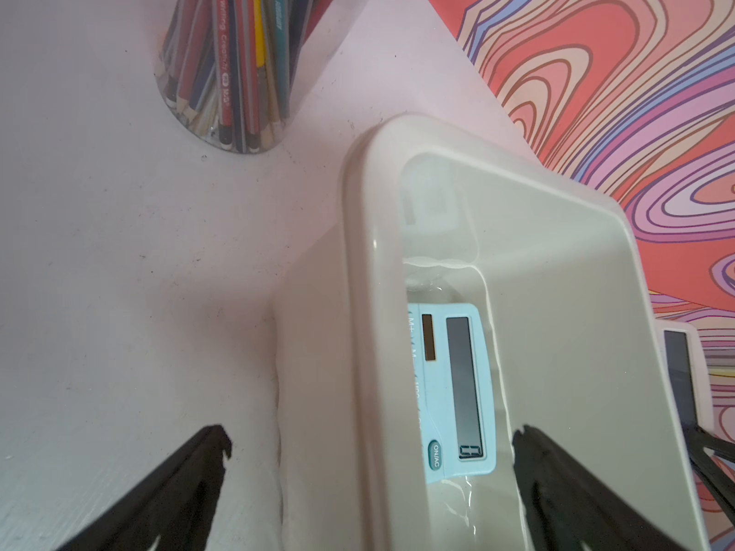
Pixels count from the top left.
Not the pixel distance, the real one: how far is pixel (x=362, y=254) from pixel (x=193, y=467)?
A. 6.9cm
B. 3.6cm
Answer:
A. 6.9cm
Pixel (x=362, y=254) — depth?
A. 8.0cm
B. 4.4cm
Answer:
A. 8.0cm
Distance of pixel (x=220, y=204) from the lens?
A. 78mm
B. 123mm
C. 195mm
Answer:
C. 195mm
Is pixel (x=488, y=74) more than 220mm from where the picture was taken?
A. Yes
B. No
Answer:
A. Yes
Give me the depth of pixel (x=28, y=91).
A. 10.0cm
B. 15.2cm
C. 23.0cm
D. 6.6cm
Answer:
B. 15.2cm
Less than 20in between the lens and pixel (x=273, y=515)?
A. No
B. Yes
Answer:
B. Yes
